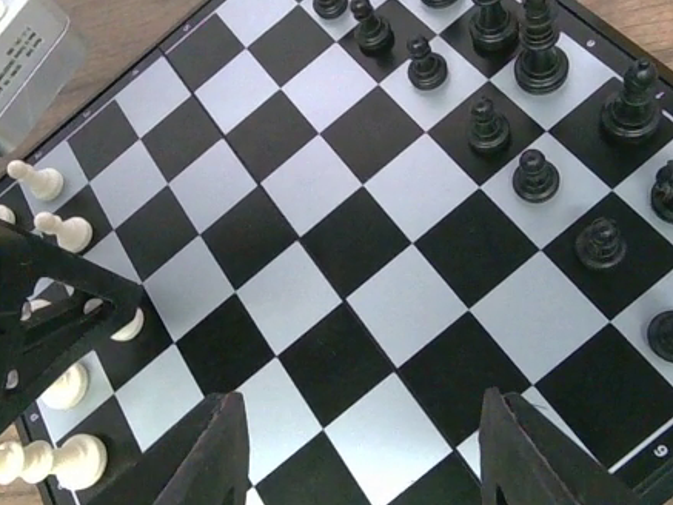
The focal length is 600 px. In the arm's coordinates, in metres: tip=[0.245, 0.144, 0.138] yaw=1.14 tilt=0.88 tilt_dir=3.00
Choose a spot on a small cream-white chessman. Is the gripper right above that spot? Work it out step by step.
Small cream-white chessman: at (76, 462)
Spot straight below the gripper: (471, 447)
Gap right in the image ~ -0.142 m
Gap up in the image ~ -0.006 m
Image right, in the arm's axes = (cos(yaw), sin(yaw)) = (cos(1.14), sin(1.14)) = (0.418, 0.909)
Image up, in the arm's axes = (-sin(yaw), cos(yaw)) = (-0.909, 0.418)
Move = gap right * image right + gap up * image up = -0.142 * (0.418, 0.909) + (-0.006) * (-0.909, 0.418) = (-0.054, -0.132) m
Target = tip + move = (0.245, 0.144) + (-0.054, -0.132) = (0.191, 0.012) m
Length of the move = sqrt((-0.054)**2 + (-0.132)**2) = 0.143 m
Lined up (within 0.02 m)? 0.143 >= 0.02, so no
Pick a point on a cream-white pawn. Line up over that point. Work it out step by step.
Cream-white pawn: at (45, 183)
Spot straight below the gripper: (471, 447)
Gap right in the image ~ -0.188 m
Gap up in the image ~ 0.114 m
Image right, in the arm's axes = (cos(yaw), sin(yaw)) = (cos(1.14), sin(1.14)) = (0.418, 0.909)
Image up, in the arm's axes = (-sin(yaw), cos(yaw)) = (-0.909, 0.418)
Move = gap right * image right + gap up * image up = -0.188 * (0.418, 0.909) + 0.114 * (-0.909, 0.418) = (-0.182, -0.123) m
Target = tip + move = (0.245, 0.144) + (-0.182, -0.123) = (0.063, 0.021) m
Length of the move = sqrt((-0.182)**2 + (-0.123)**2) = 0.220 m
Already lined up (within 0.02 m)? 0.220 >= 0.02, so no
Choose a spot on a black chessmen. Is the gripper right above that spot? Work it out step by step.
Black chessmen: at (538, 68)
Spot straight below the gripper: (471, 447)
Gap right in the image ~ 0.034 m
Gap up in the image ~ 0.126 m
Image right, in the arm's axes = (cos(yaw), sin(yaw)) = (cos(1.14), sin(1.14)) = (0.418, 0.909)
Image up, in the arm's axes = (-sin(yaw), cos(yaw)) = (-0.909, 0.418)
Move = gap right * image right + gap up * image up = 0.034 * (0.418, 0.909) + 0.126 * (-0.909, 0.418) = (-0.100, 0.084) m
Target = tip + move = (0.245, 0.144) + (-0.100, 0.084) = (0.145, 0.228) m
Length of the move = sqrt((-0.100)**2 + 0.084**2) = 0.131 m
Lined up (within 0.02 m)? 0.131 >= 0.02, so no
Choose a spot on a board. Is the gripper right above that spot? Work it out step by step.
Board: at (341, 268)
Spot straight below the gripper: (471, 447)
Gap right in the image ~ -0.044 m
Gap up in the image ~ 0.062 m
Image right, in the arm's axes = (cos(yaw), sin(yaw)) = (cos(1.14), sin(1.14)) = (0.418, 0.909)
Image up, in the arm's axes = (-sin(yaw), cos(yaw)) = (-0.909, 0.418)
Move = gap right * image right + gap up * image up = -0.044 * (0.418, 0.909) + 0.062 * (-0.909, 0.418) = (-0.075, -0.014) m
Target = tip + move = (0.245, 0.144) + (-0.075, -0.014) = (0.170, 0.130) m
Length of the move = sqrt((-0.075)**2 + (-0.014)**2) = 0.076 m
Lined up (within 0.02 m)? 0.076 >= 0.02, so no
